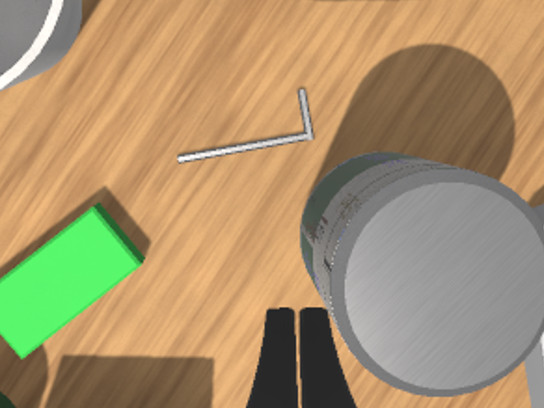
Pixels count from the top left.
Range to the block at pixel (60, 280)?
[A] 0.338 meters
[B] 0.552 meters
[A] 0.338 meters
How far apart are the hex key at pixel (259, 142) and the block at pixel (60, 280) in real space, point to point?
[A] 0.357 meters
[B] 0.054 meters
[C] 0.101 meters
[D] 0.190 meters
[C] 0.101 meters
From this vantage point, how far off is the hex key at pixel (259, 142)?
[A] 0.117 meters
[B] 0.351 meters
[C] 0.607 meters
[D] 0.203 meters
[B] 0.351 meters
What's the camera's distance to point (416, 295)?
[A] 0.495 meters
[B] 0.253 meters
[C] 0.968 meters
[B] 0.253 meters
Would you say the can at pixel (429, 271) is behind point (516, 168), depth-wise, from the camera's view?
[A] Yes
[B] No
[B] No
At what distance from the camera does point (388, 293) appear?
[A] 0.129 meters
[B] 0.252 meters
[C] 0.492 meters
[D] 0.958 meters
[B] 0.252 meters
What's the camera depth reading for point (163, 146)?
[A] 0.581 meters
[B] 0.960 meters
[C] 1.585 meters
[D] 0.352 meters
[D] 0.352 meters
